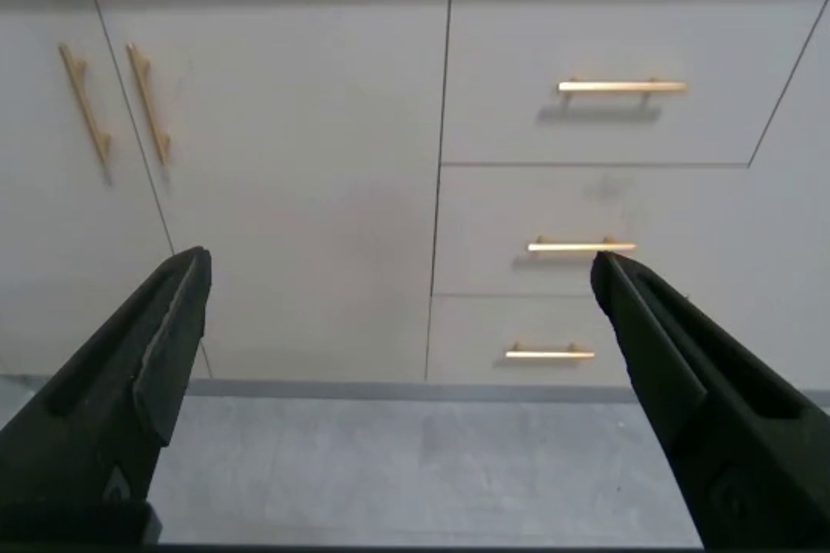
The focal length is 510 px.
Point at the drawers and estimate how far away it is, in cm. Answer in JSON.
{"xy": [619, 139], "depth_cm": 60.0}
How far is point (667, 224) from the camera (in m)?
0.669
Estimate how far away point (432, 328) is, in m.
0.792
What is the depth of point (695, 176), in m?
0.626
